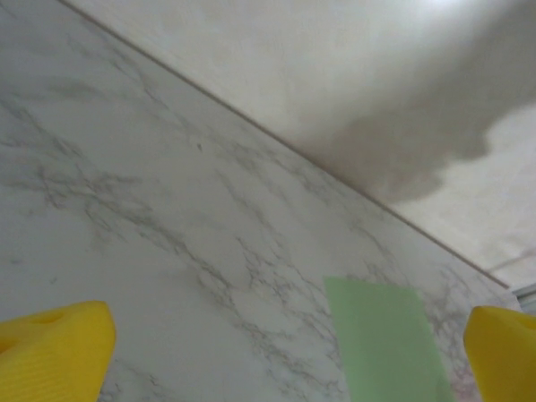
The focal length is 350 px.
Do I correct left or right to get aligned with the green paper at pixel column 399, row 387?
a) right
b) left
a)
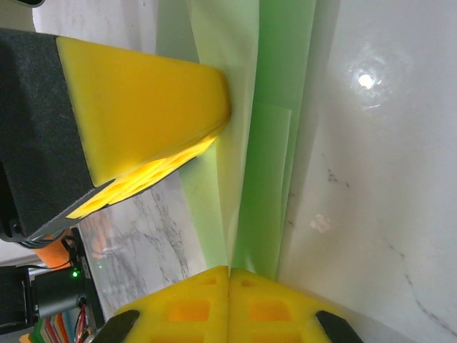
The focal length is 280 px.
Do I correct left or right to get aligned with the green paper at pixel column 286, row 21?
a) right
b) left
a)
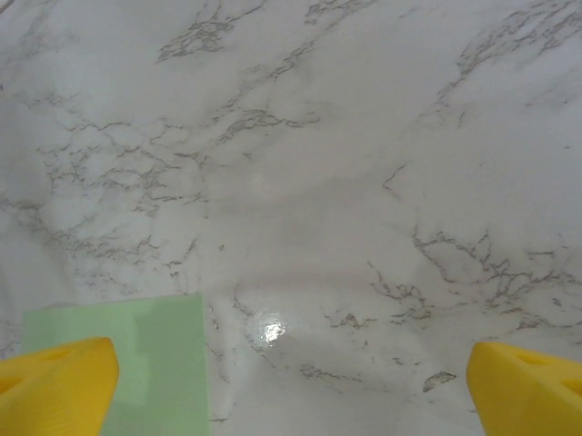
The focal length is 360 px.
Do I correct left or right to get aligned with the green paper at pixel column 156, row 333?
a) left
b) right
a)
